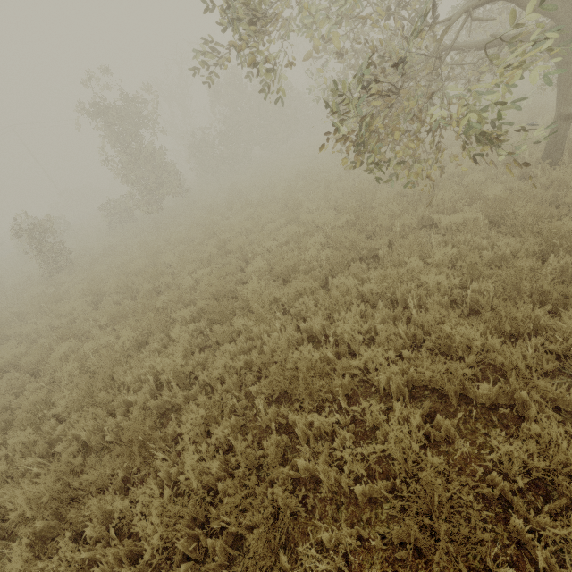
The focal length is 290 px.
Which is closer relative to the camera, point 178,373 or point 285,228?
point 178,373

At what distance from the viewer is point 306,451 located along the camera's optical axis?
352 cm

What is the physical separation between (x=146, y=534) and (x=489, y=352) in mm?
4695

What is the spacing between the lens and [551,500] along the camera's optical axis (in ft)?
8.45

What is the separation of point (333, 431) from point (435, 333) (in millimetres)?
2034

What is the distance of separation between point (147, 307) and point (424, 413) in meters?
6.70

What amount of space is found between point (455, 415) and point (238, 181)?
18.9 m

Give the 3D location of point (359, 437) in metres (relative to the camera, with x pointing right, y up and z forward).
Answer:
(0.92, -1.89, 3.56)

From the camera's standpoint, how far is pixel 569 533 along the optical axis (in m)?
2.32

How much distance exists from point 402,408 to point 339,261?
408 cm

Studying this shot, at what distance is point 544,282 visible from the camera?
4113mm

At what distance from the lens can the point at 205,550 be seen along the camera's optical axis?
3109mm

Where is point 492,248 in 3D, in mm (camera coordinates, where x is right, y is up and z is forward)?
(4001, 738, 5555)

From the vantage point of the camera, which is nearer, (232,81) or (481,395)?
(481,395)

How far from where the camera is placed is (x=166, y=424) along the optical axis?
471 cm

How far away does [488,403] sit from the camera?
3.38 metres

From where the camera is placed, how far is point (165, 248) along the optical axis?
38.8ft

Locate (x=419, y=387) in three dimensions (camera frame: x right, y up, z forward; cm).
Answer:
(180, -136, 384)

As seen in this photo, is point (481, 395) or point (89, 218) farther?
point (89, 218)

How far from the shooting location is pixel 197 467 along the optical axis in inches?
141

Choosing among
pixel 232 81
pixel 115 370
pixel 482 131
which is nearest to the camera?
pixel 482 131

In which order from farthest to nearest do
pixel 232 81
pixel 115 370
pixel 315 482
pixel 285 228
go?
1. pixel 232 81
2. pixel 285 228
3. pixel 115 370
4. pixel 315 482

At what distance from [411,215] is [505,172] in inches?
113
